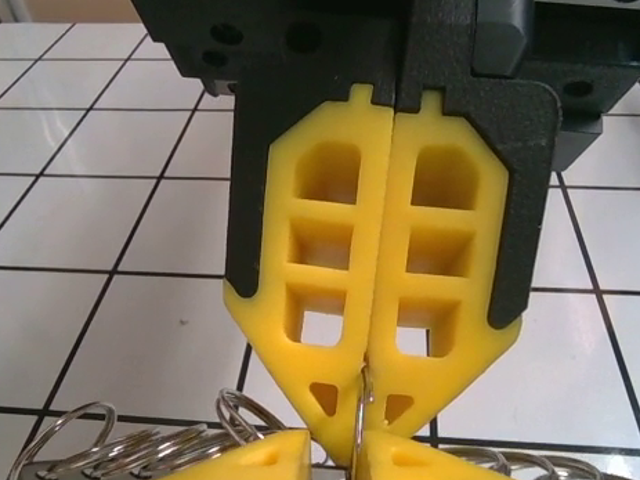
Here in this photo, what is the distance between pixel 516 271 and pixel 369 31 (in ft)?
0.152

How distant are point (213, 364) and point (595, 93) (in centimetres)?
23.8

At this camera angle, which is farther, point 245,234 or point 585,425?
point 585,425

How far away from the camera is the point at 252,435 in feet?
0.864

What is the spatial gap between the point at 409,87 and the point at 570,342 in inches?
10.01

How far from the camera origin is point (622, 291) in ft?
1.047

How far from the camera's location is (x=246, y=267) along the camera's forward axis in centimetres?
9.2

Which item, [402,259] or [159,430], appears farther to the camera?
[159,430]

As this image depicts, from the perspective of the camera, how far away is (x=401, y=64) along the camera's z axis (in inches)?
3.50

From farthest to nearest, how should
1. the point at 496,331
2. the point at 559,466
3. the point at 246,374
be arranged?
the point at 246,374 > the point at 559,466 > the point at 496,331

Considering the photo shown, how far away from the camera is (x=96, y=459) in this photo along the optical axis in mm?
259

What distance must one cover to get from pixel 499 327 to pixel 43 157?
0.457 meters

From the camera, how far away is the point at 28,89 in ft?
1.784

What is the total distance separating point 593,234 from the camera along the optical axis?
1.166ft

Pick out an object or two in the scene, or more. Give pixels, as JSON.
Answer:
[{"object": "keyring", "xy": [364, 400]}]

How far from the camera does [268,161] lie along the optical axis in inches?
3.57

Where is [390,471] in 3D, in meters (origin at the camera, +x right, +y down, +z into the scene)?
(0.010, 0.032, 0.074)

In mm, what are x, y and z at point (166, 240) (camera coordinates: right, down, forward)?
(-104, 0, 373)
